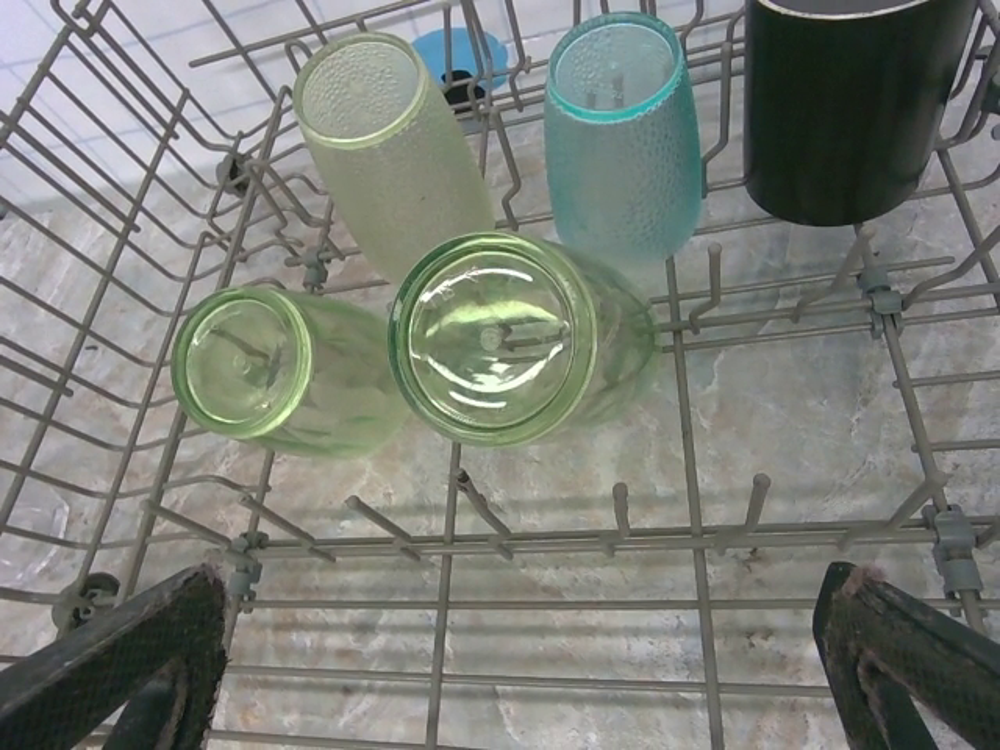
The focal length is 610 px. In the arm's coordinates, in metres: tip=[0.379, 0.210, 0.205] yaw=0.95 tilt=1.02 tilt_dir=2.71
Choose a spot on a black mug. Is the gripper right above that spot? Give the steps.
Black mug: pixel (852, 102)
Spot straight below the gripper: (652, 683)
Error right in the image ≈ 0.106 m
Error up in the image ≈ 0.180 m
Image right, in the arm's axes = (cos(yaw), sin(yaw)) = (cos(0.95), sin(0.95)) = (0.582, 0.813)
Image up, in the arm's axes = (-sin(yaw), cos(yaw)) = (-0.813, 0.582)
Move = error right * image right + error up * image up = 0.106 * (0.582, 0.813) + 0.180 * (-0.813, 0.582) = (-0.085, 0.191) m
Target = tip + move = (0.379, 0.210) + (-0.085, 0.191) = (0.294, 0.401) m
Distance to move = sqrt((-0.085)^2 + 0.191^2) = 0.209 m
Lined up (within 0.02 m)? 0.209 >= 0.02, so no
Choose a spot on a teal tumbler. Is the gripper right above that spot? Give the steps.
Teal tumbler: pixel (625, 133)
Spot straight below the gripper: (652, 683)
Error right in the image ≈ 0.025 m, ignoring height (the point only appears left of the landing spot because of the viewpoint)
Error up in the image ≈ 0.179 m
Image right, in the arm's axes = (cos(yaw), sin(yaw)) = (cos(0.95), sin(0.95)) = (0.582, 0.813)
Image up, in the arm's axes = (-sin(yaw), cos(yaw)) = (-0.813, 0.582)
Move = error right * image right + error up * image up = 0.025 * (0.582, 0.813) + 0.179 * (-0.813, 0.582) = (-0.131, 0.125) m
Target = tip + move = (0.379, 0.210) + (-0.131, 0.125) = (0.248, 0.335) m
Distance to move = sqrt((-0.131)^2 + 0.125^2) = 0.181 m
Lined up (within 0.02 m)? 0.181 >= 0.02, so no
